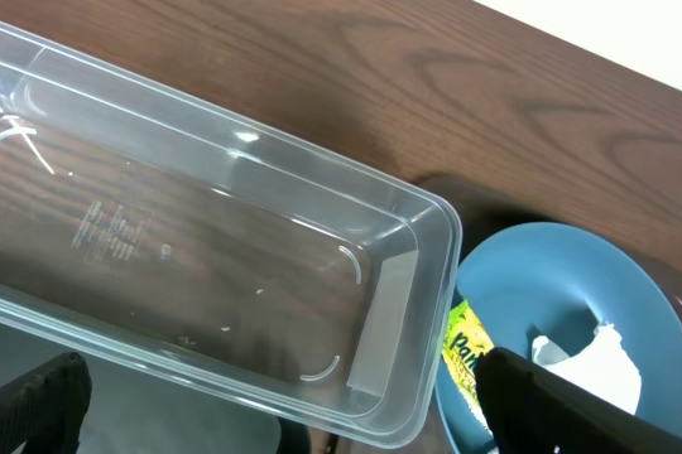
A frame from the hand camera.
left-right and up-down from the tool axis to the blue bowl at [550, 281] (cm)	21.0 right, 10.8 down
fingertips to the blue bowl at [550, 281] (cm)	31.0
